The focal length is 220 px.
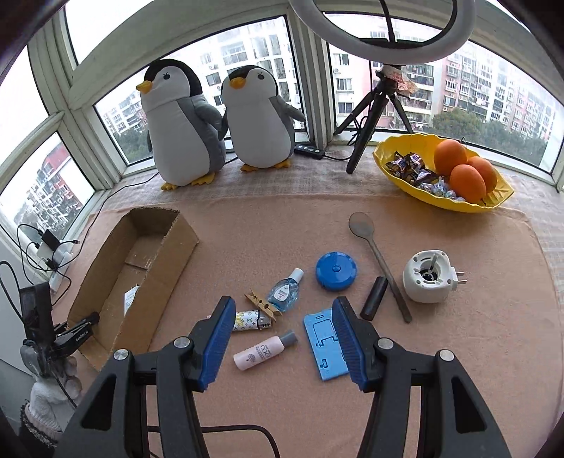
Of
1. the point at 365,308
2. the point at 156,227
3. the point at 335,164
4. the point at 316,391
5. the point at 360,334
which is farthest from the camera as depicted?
the point at 335,164

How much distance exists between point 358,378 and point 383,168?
31.6cm

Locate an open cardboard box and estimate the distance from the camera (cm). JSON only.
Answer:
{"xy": [176, 243], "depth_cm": 28.5}

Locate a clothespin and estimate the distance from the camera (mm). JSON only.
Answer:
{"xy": [263, 304], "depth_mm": 240}

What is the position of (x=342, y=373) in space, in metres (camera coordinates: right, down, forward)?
(0.061, 0.133, 0.189)

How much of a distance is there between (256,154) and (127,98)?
1.553ft

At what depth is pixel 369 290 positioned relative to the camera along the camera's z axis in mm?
245

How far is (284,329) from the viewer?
9.29 inches

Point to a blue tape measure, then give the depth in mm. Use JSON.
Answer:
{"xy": [335, 271], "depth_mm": 254}

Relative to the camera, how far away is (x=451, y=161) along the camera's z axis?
0.293 meters

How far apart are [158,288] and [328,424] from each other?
10.41 inches

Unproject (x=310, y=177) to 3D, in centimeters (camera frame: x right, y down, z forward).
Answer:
(5.1, -12.6, 39.1)

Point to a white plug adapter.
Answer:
(130,298)

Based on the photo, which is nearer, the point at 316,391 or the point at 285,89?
the point at 316,391

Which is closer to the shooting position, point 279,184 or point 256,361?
point 256,361

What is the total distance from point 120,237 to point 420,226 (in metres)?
0.524

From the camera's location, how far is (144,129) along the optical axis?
50.2 centimetres

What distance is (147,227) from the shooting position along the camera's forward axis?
0.372 metres

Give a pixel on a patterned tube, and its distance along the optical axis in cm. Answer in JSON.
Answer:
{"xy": [251, 323], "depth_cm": 23.7}

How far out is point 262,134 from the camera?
364 mm

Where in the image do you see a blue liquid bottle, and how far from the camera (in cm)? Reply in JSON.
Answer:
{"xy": [286, 291], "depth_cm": 24.7}

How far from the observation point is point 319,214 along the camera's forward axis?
12.99 inches

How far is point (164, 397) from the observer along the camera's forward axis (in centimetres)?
4.7
